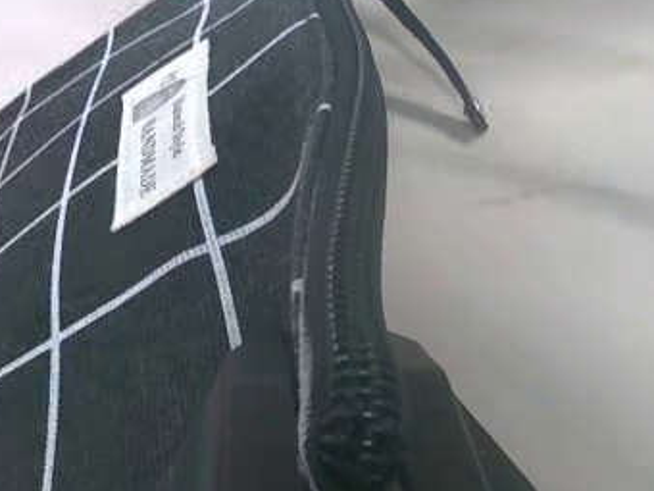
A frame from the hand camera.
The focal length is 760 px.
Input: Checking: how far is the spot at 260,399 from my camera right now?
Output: 0.071 m
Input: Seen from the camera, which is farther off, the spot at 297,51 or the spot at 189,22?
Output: the spot at 189,22
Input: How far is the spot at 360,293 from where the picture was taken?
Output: 0.076 m
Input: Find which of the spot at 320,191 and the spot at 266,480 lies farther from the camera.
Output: the spot at 320,191
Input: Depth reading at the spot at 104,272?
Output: 0.135 m
